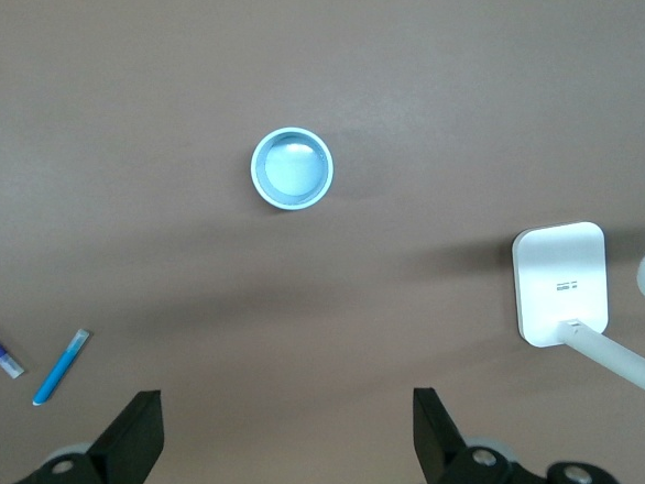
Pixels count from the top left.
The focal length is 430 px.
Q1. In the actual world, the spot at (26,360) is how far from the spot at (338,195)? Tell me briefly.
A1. ~50.5cm

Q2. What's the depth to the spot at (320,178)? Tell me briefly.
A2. Around 53.9cm.

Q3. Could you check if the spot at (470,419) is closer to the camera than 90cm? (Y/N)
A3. Y

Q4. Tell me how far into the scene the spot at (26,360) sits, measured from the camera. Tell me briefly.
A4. Looks like 60.2cm.

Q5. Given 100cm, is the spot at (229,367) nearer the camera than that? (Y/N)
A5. Y

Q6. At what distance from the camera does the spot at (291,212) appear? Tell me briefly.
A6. Somewhere near 57.1cm.

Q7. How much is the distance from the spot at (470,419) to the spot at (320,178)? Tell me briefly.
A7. Estimated: 41.8cm.

